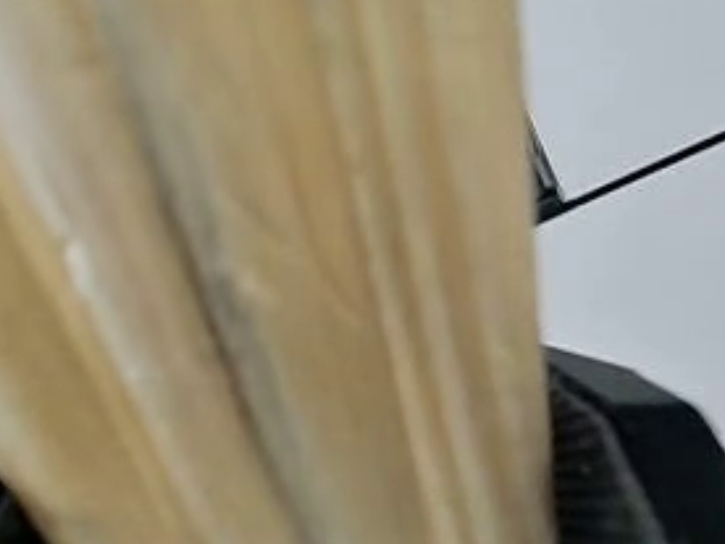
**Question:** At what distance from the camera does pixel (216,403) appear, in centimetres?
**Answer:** I'd estimate 5.7 centimetres.

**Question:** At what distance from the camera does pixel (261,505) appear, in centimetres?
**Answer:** I'd estimate 6.0 centimetres.

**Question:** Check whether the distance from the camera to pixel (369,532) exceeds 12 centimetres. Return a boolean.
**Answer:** False

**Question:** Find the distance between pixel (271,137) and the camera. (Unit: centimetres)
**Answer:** Maybe 5.2 centimetres.

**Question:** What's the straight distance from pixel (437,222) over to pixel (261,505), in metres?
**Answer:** The distance is about 0.026 metres.

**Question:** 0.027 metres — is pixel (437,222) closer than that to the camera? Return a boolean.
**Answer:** False

